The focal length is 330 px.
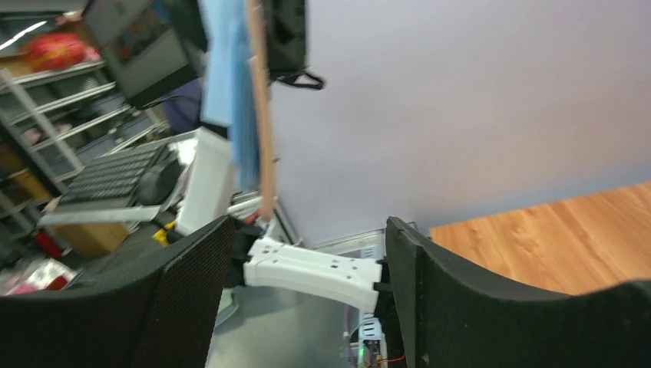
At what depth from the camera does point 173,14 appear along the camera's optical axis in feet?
1.062

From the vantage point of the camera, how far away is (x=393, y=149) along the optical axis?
70.4cm

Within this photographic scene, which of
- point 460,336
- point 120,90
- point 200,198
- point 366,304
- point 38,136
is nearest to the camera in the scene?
point 460,336

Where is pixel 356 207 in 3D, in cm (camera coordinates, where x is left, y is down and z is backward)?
(-8.1, 6.0, -78.4)

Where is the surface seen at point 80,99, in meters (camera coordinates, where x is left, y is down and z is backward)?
(2.871, -0.983, -3.874)

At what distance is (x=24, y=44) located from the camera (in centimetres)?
348.6

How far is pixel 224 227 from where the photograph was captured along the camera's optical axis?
0.447 feet

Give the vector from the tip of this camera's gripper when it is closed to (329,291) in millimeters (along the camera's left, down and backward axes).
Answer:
(-16, 136, -319)

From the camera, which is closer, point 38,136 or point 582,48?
point 582,48

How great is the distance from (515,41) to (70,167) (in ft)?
14.768

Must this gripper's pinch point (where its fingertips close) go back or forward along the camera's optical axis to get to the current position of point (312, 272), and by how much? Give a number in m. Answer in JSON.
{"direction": "forward", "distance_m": 0.318}

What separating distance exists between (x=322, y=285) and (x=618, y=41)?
0.641m

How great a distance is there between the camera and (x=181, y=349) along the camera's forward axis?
9.5 centimetres

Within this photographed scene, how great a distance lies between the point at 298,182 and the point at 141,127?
424.2cm

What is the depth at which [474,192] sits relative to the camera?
0.722 metres

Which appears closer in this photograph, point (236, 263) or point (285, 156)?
point (236, 263)

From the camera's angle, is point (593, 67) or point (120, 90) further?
point (120, 90)

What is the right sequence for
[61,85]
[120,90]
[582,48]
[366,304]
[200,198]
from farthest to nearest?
[61,85] → [120,90] → [582,48] → [366,304] → [200,198]

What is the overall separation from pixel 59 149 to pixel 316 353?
13.996 ft

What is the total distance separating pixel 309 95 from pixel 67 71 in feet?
14.263

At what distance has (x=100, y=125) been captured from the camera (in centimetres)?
396.7

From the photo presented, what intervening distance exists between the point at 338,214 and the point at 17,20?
4.842 m

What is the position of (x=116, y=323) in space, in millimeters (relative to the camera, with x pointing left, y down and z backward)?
(41, 28, -65)

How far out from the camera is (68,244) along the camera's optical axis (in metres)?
3.862

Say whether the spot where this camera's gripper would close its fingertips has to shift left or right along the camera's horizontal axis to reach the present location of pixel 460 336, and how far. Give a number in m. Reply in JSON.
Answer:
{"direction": "right", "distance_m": 0.035}

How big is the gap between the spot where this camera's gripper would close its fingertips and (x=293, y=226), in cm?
69.0

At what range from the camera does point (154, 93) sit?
0.621 meters
